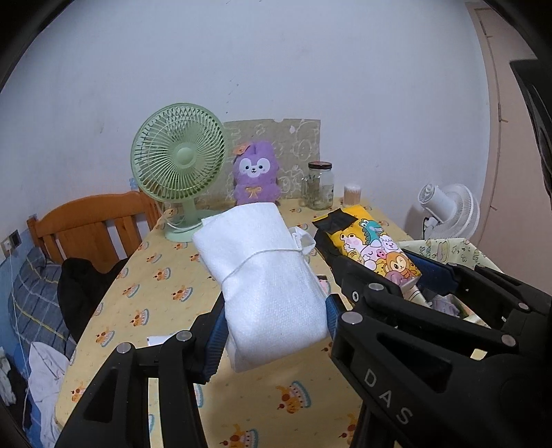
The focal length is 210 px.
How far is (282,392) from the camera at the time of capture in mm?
191

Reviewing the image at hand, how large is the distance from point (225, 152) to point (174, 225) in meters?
0.231

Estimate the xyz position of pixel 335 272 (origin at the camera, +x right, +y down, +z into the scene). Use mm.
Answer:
(34, 19, 124)

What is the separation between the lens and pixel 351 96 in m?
0.576

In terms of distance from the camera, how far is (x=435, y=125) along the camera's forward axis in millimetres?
634

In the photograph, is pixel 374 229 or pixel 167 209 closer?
pixel 374 229

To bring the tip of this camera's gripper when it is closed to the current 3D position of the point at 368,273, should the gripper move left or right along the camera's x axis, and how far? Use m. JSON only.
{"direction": "right", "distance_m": 0.044}

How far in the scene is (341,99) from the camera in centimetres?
58.0

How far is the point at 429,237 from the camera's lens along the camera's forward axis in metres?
0.710

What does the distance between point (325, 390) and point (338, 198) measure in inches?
25.81

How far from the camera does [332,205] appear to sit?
0.675 meters

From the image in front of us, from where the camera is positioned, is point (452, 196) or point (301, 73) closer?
point (301, 73)

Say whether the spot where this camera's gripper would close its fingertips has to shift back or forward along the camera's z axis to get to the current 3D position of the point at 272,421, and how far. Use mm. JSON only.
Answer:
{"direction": "forward", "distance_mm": 29}

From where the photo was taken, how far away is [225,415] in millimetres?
163

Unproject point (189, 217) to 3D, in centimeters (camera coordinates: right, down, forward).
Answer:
(-23.8, -6.3, 53.3)

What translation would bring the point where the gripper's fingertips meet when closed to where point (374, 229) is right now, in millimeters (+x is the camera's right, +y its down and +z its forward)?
(67, -43, 6)

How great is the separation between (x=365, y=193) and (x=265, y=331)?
0.786 meters

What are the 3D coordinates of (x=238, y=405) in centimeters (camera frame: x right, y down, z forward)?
(-4.3, 17.7, 17.5)

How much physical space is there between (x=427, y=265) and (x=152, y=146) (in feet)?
1.497

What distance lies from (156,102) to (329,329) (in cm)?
77.1

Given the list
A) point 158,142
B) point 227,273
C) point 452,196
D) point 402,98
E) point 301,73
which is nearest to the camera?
point 227,273

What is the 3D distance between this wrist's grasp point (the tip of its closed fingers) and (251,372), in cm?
15.0

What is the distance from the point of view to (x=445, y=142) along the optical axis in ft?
2.200

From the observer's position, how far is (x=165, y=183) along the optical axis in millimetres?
377

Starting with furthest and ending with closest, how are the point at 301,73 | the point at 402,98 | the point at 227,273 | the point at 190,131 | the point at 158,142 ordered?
the point at 402,98 → the point at 301,73 → the point at 190,131 → the point at 158,142 → the point at 227,273

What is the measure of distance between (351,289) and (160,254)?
0.465m
